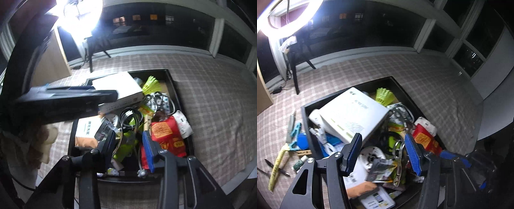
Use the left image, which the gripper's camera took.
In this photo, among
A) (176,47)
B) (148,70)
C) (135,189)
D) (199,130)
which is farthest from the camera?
(176,47)

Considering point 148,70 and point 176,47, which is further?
point 176,47

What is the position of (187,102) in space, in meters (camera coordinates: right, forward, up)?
(0.206, 0.302, 0.019)

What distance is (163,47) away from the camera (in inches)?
19.59

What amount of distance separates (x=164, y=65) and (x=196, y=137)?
13.52 inches

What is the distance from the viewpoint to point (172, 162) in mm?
62

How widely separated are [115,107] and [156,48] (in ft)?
1.555

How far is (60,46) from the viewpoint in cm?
36.3

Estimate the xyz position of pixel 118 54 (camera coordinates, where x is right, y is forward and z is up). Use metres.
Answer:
(-0.061, 0.522, 0.310)

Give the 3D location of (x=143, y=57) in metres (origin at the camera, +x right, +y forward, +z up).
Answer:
(0.080, 0.474, 0.267)

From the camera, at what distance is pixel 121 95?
0.820 feet

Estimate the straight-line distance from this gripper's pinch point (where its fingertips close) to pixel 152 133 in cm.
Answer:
8.5

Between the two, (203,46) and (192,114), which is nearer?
(192,114)

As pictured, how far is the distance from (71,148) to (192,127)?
1.165 feet

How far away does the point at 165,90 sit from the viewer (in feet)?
1.100

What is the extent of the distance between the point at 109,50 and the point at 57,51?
0.319 m

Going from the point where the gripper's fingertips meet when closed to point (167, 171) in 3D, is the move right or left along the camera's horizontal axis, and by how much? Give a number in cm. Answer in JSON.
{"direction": "right", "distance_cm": 2.5}

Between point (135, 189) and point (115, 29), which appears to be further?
point (115, 29)

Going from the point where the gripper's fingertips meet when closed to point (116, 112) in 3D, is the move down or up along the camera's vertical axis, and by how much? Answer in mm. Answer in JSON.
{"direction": "up", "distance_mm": 24}

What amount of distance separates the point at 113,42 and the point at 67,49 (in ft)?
1.027

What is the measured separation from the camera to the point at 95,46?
0.514 metres

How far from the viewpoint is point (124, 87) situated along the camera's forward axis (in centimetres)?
27.1

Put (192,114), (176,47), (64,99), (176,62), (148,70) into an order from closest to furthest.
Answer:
(64,99), (192,114), (148,70), (176,62), (176,47)

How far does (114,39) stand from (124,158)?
0.603m

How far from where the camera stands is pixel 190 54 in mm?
461

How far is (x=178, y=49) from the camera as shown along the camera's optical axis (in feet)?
1.605

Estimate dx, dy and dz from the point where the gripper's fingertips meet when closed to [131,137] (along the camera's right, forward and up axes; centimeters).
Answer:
(0.3, 8.0, -2.9)
